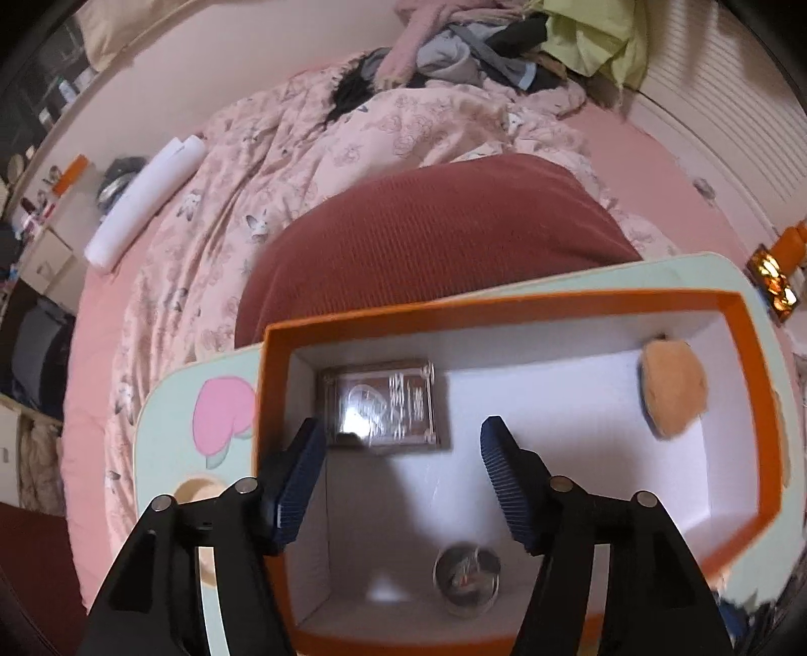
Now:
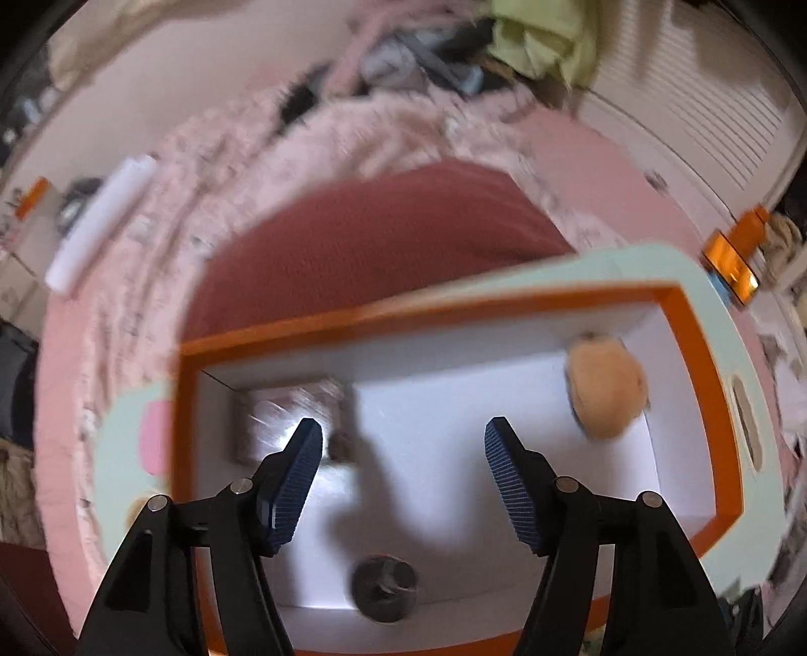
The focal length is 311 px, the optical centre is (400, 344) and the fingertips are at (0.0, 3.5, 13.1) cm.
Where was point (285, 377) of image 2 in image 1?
[374, 360]
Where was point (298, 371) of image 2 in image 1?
[388, 355]
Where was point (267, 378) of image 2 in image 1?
[355, 360]
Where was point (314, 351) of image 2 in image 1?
[403, 336]
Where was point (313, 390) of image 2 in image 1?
[405, 373]
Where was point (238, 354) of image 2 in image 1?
[325, 336]
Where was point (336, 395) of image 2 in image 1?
[430, 380]
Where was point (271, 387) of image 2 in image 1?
[359, 369]
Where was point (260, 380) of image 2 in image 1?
[347, 361]
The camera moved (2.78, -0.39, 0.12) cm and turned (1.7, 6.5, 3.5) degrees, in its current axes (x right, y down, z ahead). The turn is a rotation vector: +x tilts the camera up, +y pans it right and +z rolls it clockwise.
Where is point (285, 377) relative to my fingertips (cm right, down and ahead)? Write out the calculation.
In image 1: (374, 360)
Lens distortion: too large to triangulate
Depth by eye ≈ 13.4 cm
Right of the camera ≈ -5.2 cm
Down from the camera ≈ 1.5 cm
From the fingertips = (right, down, depth) - fingertips = (-5.2, 1.5, 13.4) - (0.0, 3.5, 13.1) = (-5.2, -2.0, 0.3) cm
Between the fingers? no
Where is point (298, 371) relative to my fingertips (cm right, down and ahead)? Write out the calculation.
In image 1: (388, 355)
Lens distortion: too large to triangulate
Depth by eye ≈ 13.2 cm
Right of the camera ≈ -4.5 cm
Down from the camera ≈ 1.2 cm
From the fingertips = (right, down, depth) - fingertips = (-4.5, 1.2, 13.2) - (0.0, 3.5, 13.1) = (-4.5, -2.3, 0.1) cm
Between the fingers? no
